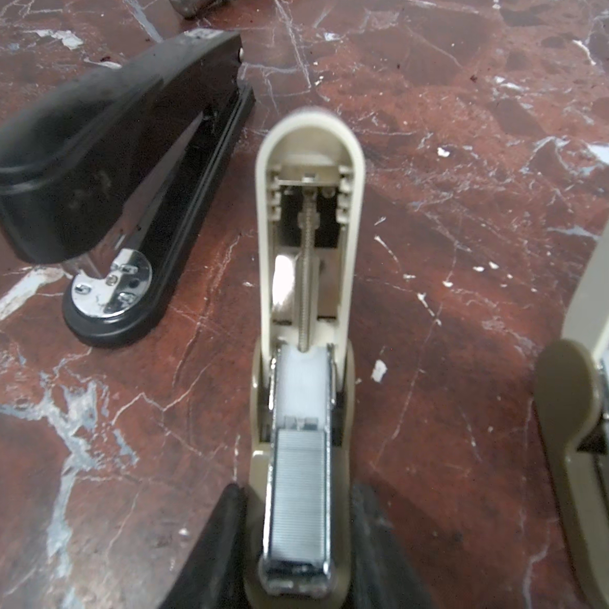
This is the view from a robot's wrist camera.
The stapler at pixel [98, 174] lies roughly 0.096 m from the fingertips.
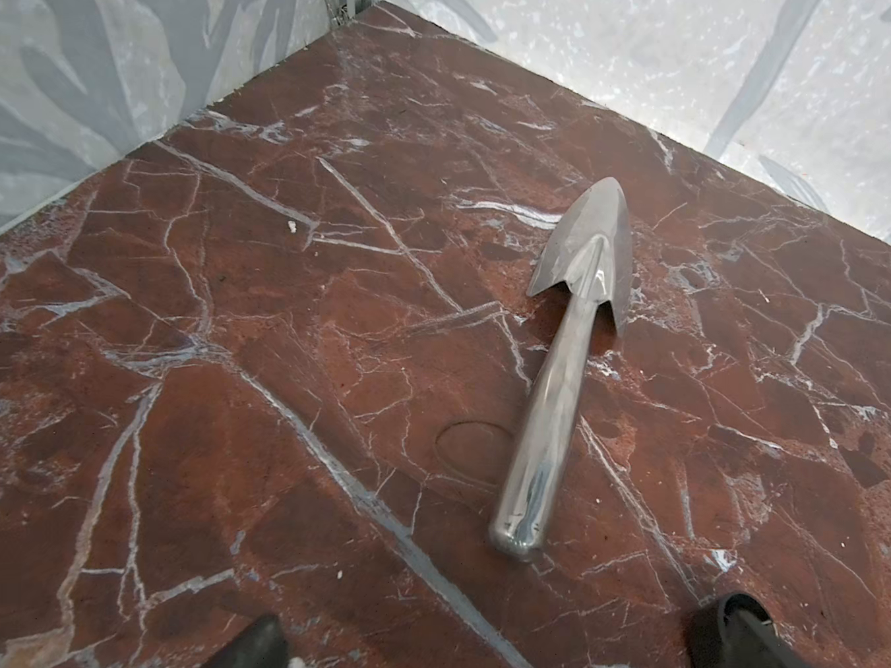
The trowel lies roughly 0.211 m from the fingertips.
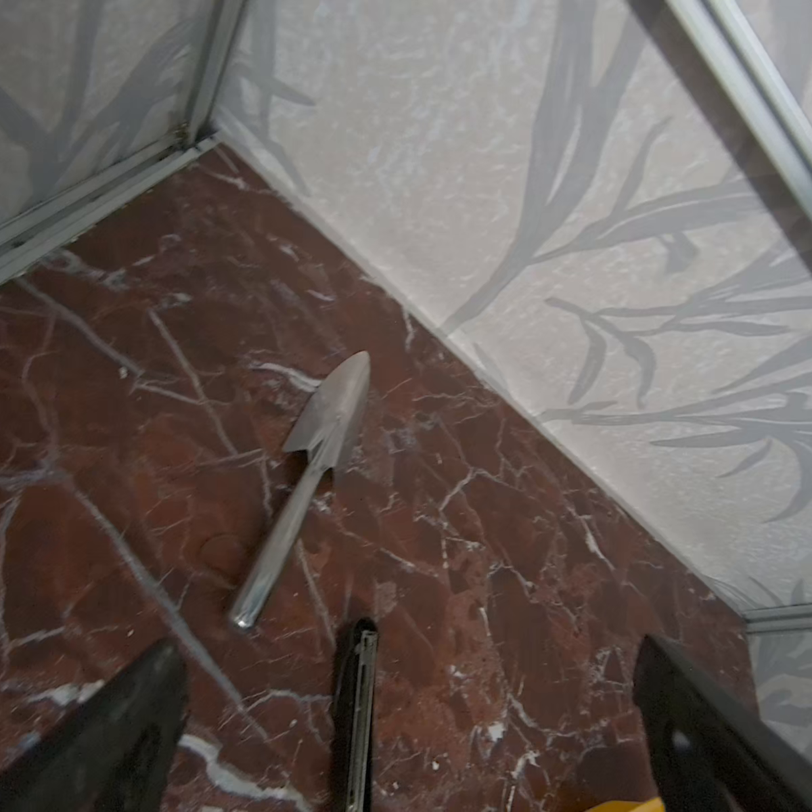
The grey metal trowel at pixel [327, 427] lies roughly 0.345 m from the fingertips.
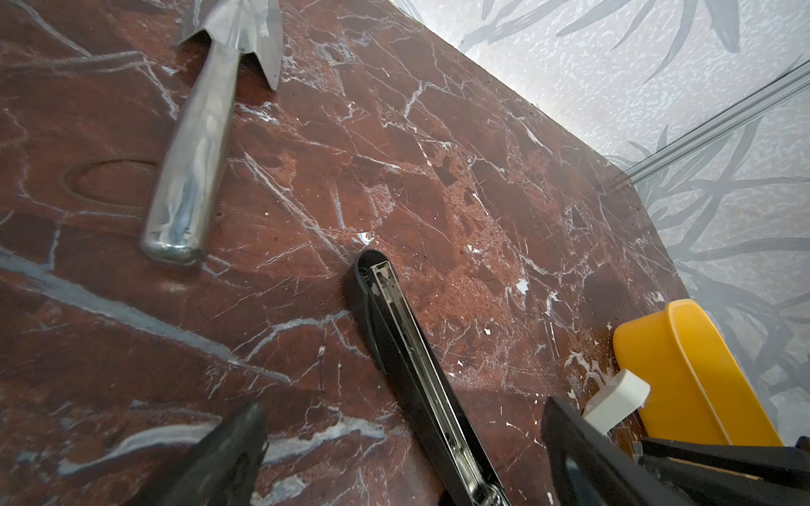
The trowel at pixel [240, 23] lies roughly 0.243 m from the fingertips.
